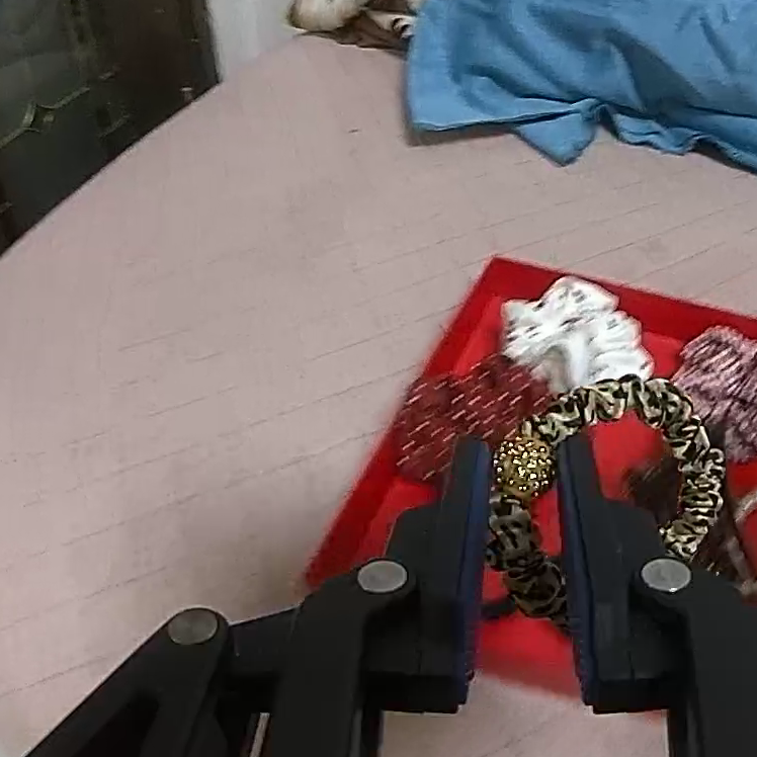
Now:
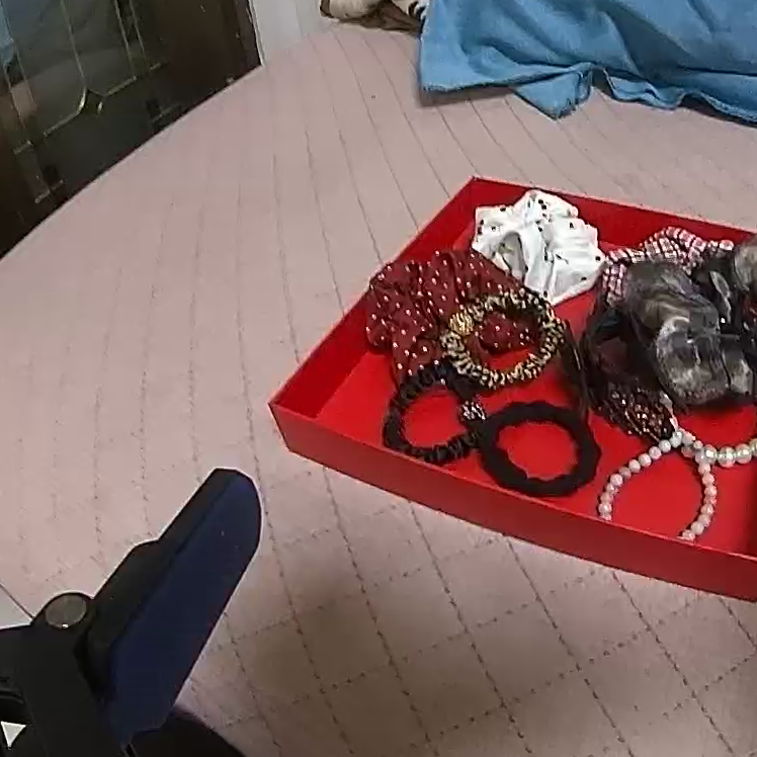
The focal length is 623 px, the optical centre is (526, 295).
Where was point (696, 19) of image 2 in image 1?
[714, 58]
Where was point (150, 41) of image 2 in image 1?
[101, 46]
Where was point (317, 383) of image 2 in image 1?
[351, 532]
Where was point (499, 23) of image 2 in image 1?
[495, 50]
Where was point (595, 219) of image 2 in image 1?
[636, 310]
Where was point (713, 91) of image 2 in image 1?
[726, 135]
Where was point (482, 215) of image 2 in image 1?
[513, 311]
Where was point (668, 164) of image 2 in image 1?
[691, 226]
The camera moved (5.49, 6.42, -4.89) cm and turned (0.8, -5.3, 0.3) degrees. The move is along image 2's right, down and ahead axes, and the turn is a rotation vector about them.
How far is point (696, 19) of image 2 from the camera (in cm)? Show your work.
In image 1: (714, 58)
Lens distortion: too large to triangulate
Depth by eye ≈ 58.5 cm
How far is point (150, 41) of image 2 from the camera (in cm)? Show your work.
In image 1: (101, 46)
Lens distortion: too large to triangulate
Depth by eye ≈ 91.2 cm
